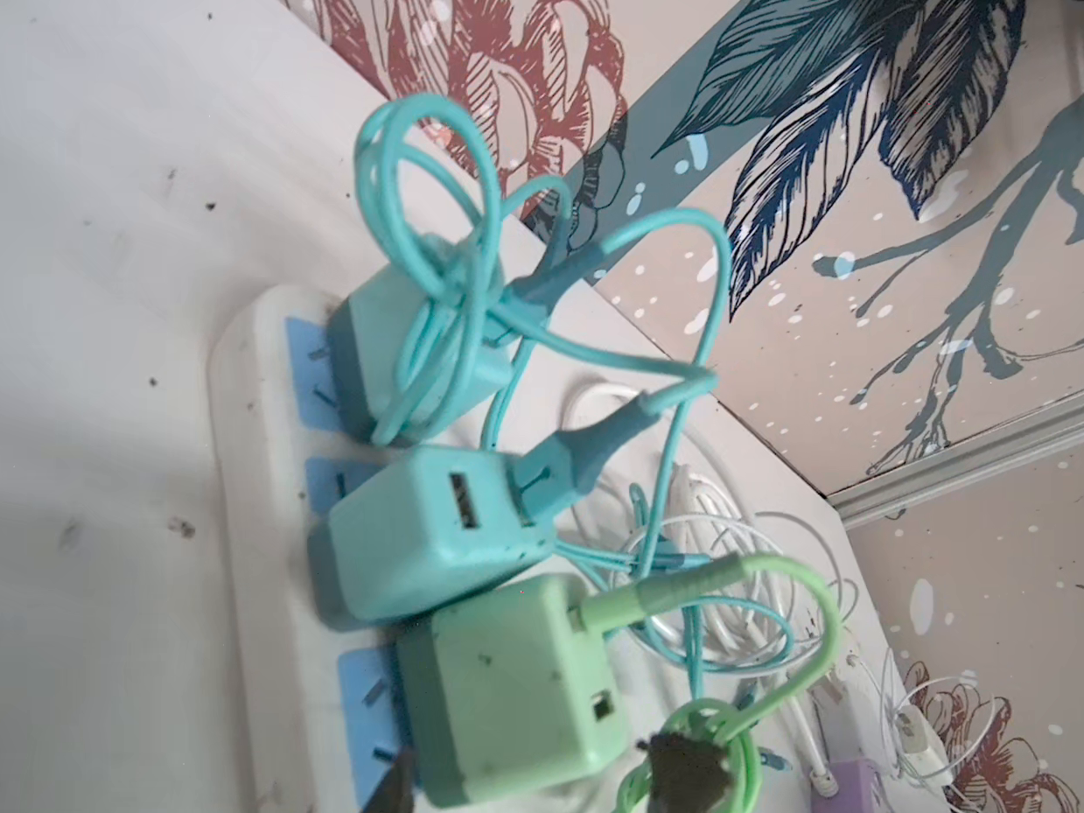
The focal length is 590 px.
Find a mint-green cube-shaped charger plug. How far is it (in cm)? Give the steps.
Position in the image: (510, 690)
Edges: (410, 721), (607, 661)
Size in the image = √((607 − 410)² + (721 − 661)²) = 206 px
Real size ≈ 4.8 cm
Depth = focal length × real size ÷ size in the image = 590 × 4.8 ÷ 206 = 13.7 cm
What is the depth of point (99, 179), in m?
0.175
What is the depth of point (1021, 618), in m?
0.687
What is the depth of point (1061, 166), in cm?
46.5
